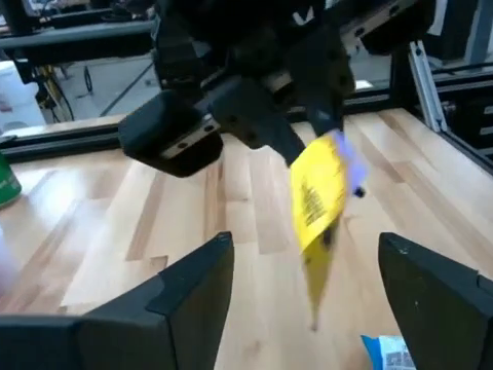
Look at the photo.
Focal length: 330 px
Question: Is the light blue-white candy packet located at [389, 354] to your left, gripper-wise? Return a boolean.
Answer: false

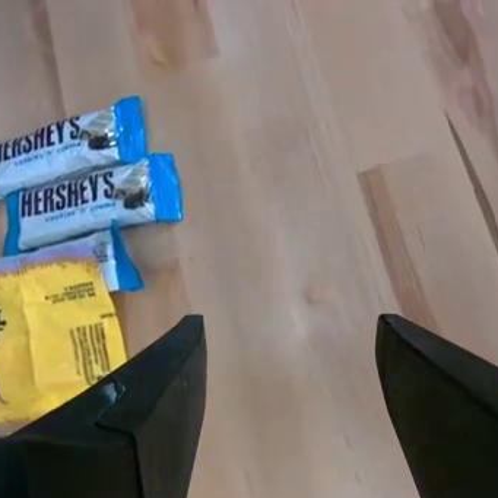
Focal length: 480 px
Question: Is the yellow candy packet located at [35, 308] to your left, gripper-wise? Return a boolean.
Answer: true

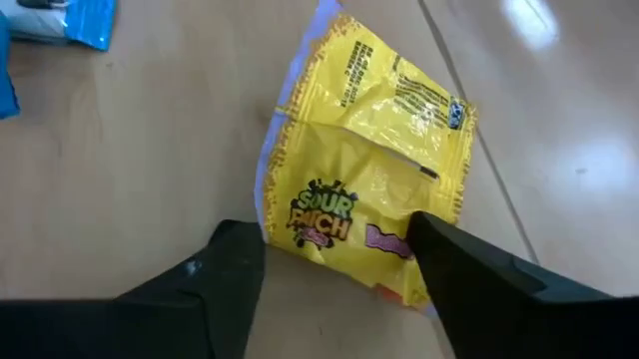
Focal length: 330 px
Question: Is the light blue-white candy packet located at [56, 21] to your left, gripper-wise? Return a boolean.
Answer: true

